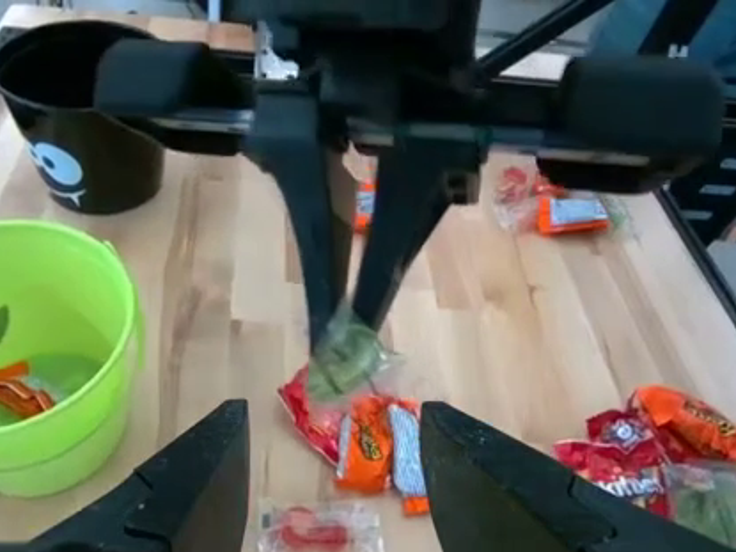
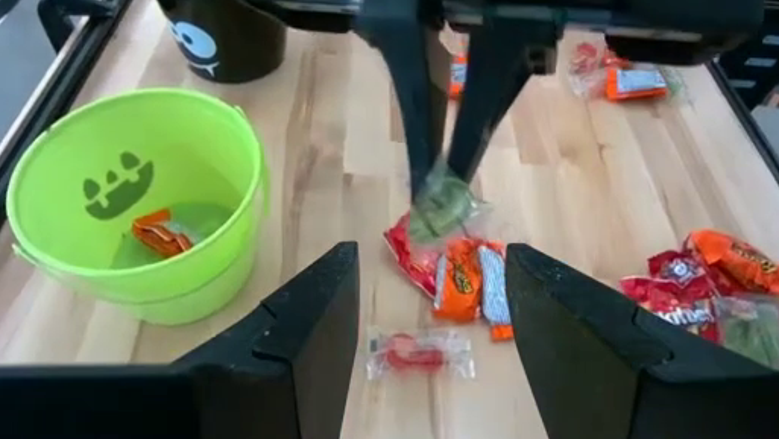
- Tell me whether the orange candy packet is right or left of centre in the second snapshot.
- Right
